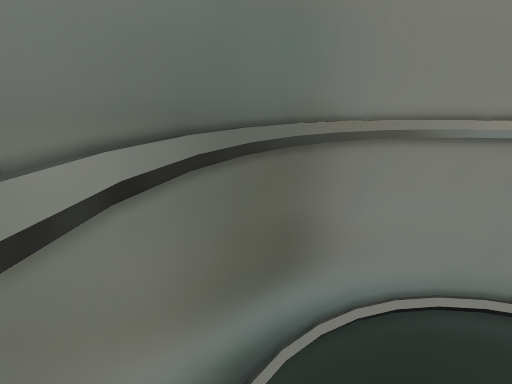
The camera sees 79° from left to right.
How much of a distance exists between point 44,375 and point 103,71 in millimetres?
105

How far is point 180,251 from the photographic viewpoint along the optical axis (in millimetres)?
191

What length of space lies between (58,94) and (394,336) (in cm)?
52.2

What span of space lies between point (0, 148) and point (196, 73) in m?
0.124

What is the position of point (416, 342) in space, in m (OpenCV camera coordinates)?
(0.246, 0.230, 0.477)

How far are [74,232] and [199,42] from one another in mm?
129

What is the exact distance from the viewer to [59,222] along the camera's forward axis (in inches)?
3.42

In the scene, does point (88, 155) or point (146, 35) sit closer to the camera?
point (88, 155)

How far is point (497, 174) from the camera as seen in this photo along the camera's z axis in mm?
403

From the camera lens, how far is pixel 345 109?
0.334 metres

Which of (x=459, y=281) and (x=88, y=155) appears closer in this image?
(x=88, y=155)

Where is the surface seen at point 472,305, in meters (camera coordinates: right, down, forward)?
(0.309, 0.162, 0.446)

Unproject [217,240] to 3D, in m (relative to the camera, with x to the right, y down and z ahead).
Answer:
(-0.029, 0.036, 0.231)

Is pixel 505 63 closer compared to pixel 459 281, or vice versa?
pixel 505 63

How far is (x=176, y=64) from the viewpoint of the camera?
0.168 meters

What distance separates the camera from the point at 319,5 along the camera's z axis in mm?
281

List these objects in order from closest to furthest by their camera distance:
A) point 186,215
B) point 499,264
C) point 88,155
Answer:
point 88,155
point 186,215
point 499,264

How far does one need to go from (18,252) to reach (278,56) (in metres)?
0.236

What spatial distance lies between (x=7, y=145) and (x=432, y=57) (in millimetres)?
413

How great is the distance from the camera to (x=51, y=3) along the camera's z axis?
9.4 centimetres

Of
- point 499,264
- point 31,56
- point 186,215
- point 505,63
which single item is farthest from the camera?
point 499,264

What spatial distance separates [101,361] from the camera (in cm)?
12.8

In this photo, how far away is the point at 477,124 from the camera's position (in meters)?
0.380
